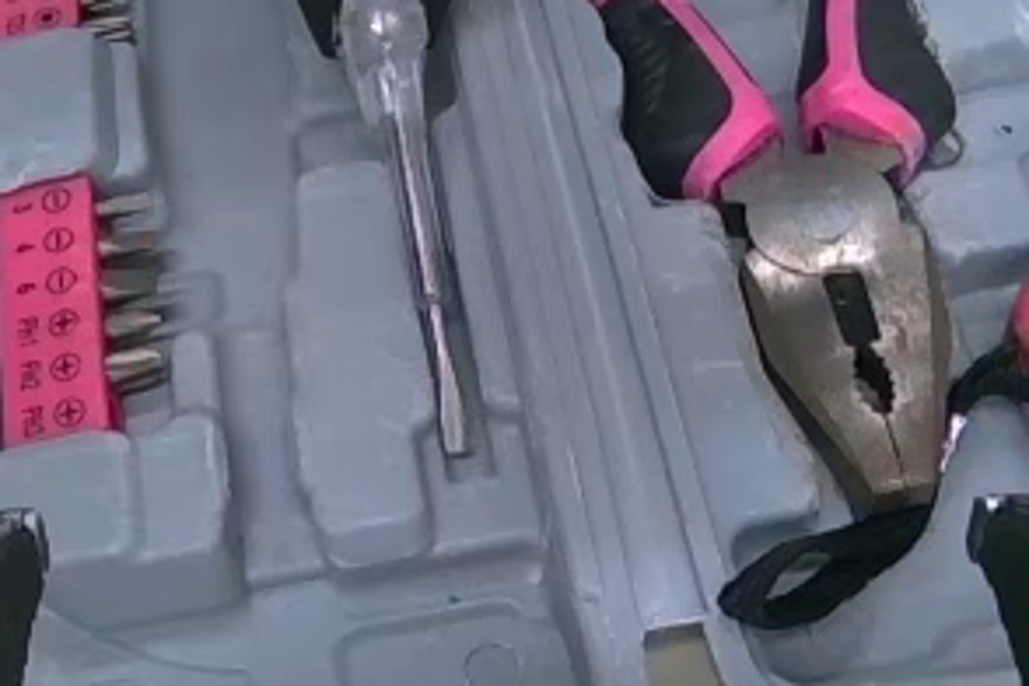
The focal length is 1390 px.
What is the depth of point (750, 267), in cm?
20.0
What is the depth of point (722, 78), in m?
0.209
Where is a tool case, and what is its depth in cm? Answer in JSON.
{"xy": [320, 631], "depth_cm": 19.2}
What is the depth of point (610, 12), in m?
0.223
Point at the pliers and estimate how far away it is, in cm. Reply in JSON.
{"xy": [834, 257], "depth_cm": 19.7}
